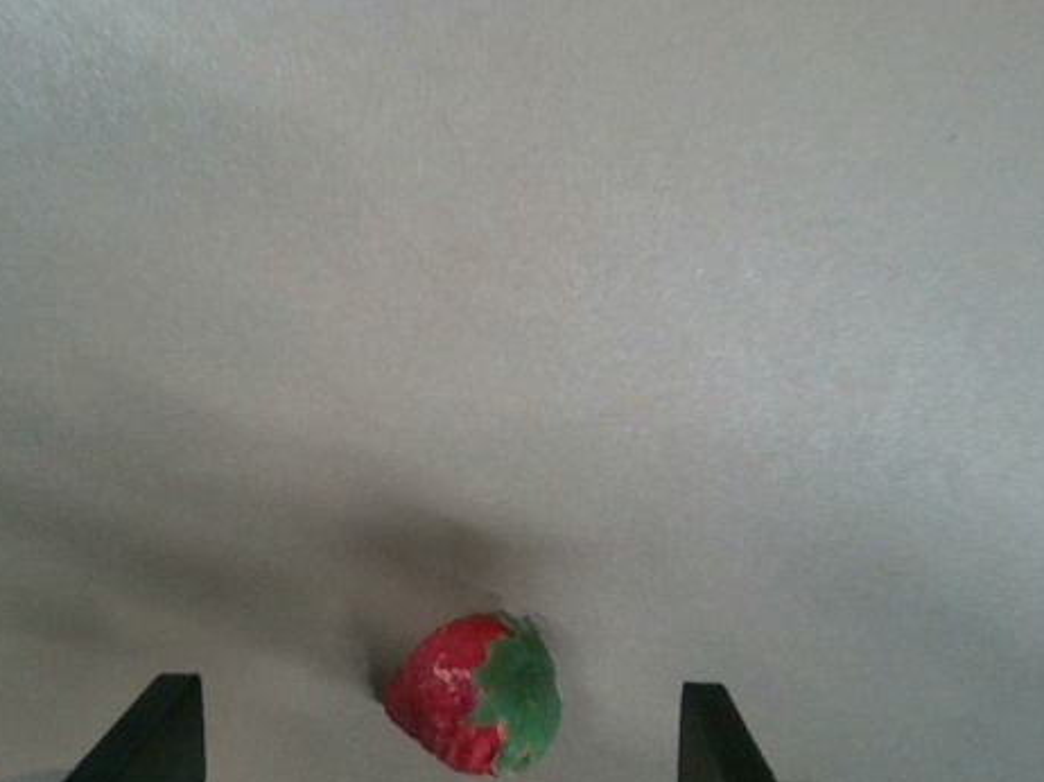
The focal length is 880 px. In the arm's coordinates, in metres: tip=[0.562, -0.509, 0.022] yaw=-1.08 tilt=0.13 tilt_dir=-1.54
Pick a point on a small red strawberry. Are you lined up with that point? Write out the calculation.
Small red strawberry: pixel (473, 694)
Where the gripper would land: (442, 735)
Gap right in the picture ≈ 0.006 m
Gap up in the picture ≈ 0.007 m
Picture right, in the arm's axes = (cos(yaw), sin(yaw)) = (cos(-1.08), sin(-1.08)) = (0.471, -0.882)
Picture up, in the arm's axes = (-sin(yaw), cos(yaw)) = (0.882, 0.471)
Move = gap right · picture right + gap up · picture up = 0.006 · (0.471, -0.882) + 0.007 · (0.882, 0.471) = (0.009, -0.002) m
Goal = tip + move = (0.562, -0.509) + (0.009, -0.002) = (0.571, -0.511) m
Distance to move = √(0.009² + (-0.002)²) = 0.009 m
Lined up (within 0.02 m)? 0.009 < 0.02, so yes
